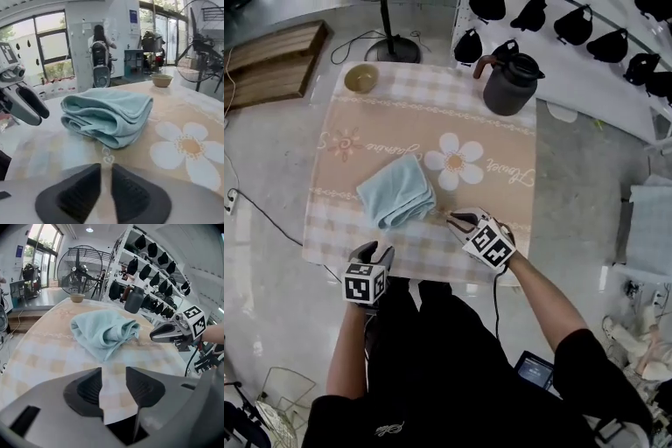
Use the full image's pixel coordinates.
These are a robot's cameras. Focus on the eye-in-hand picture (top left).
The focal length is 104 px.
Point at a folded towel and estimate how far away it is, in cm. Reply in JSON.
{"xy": [108, 115], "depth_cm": 17.4}
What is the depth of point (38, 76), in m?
2.800
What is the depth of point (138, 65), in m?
3.434
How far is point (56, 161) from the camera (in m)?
0.171
